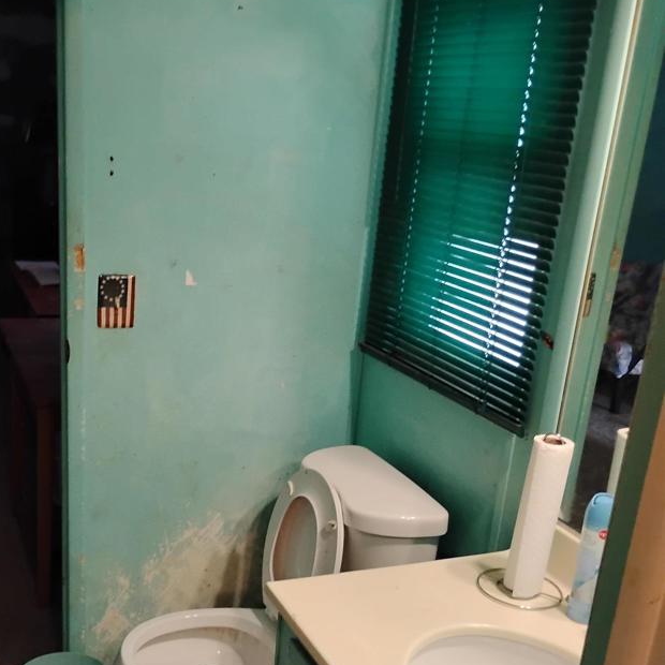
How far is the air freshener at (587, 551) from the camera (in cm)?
147.1
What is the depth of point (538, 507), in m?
1.496
